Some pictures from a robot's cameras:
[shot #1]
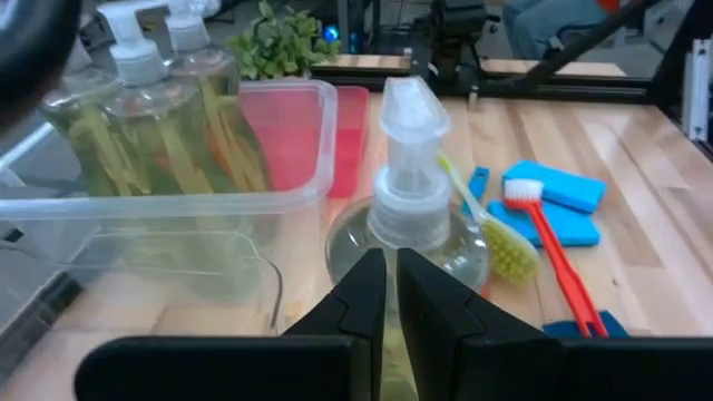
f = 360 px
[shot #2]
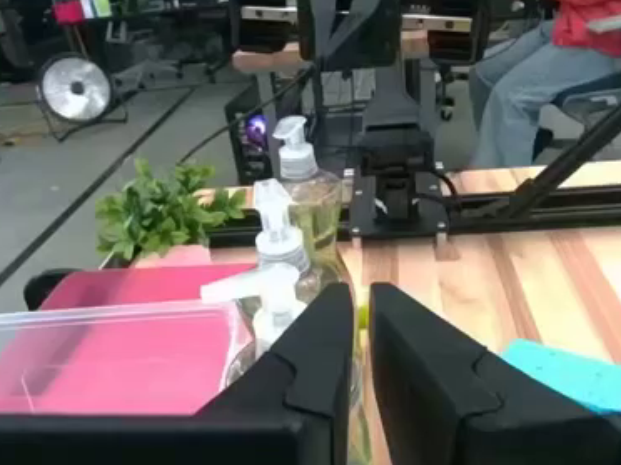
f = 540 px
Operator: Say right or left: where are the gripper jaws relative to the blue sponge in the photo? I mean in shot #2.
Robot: Left
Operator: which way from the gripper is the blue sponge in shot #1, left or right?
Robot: Right
